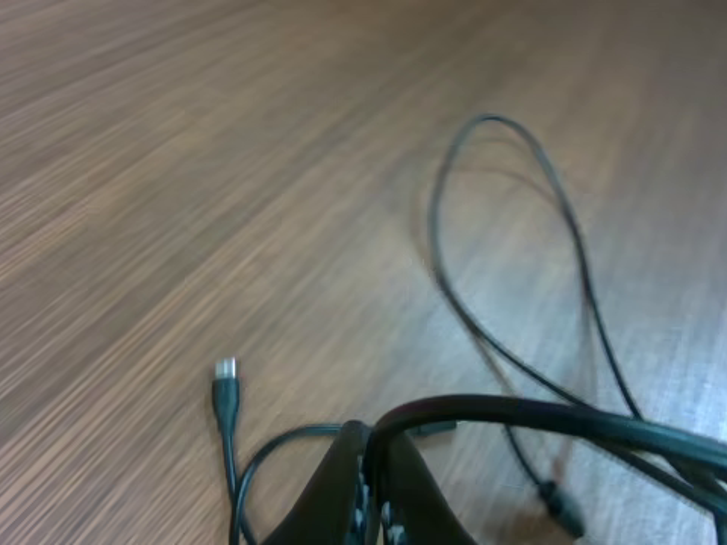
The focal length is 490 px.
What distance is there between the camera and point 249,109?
0.956 ft

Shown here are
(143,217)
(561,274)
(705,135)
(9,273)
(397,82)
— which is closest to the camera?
(9,273)

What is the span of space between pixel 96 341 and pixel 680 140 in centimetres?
41.5

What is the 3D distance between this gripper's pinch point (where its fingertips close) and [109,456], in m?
0.129

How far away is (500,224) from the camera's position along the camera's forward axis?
281 mm

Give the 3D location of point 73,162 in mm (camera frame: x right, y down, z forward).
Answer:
(-143, -54, 246)

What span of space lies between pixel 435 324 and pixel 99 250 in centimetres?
15.7

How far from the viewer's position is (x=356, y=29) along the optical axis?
362 mm

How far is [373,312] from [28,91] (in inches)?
8.61

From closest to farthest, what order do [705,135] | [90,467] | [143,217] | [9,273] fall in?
[90,467] → [9,273] → [143,217] → [705,135]

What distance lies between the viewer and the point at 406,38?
36.9cm

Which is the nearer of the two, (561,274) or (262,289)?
(262,289)

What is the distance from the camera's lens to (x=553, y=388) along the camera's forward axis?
9.02 inches

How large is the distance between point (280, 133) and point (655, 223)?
243 millimetres

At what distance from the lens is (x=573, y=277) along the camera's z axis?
0.270 metres

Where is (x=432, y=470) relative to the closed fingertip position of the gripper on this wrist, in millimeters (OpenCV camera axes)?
(26, 46, 102)

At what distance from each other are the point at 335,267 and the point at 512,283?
0.312ft

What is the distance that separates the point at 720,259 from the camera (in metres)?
0.304

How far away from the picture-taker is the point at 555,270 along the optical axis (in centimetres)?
27.1

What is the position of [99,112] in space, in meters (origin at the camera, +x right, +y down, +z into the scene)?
(-0.141, -0.086, 0.266)

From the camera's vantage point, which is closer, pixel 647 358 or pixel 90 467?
pixel 90 467

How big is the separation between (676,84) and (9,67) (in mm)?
494

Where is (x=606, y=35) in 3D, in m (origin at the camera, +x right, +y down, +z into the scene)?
(0.224, -0.218, 0.442)

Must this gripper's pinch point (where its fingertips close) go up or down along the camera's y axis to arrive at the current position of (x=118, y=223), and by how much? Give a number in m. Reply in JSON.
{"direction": "up", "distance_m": 0.057}

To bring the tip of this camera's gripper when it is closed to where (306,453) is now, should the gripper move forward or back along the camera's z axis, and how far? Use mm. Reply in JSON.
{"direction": "forward", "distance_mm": 97}

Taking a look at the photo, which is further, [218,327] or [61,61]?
[61,61]

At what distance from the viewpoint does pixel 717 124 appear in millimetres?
397
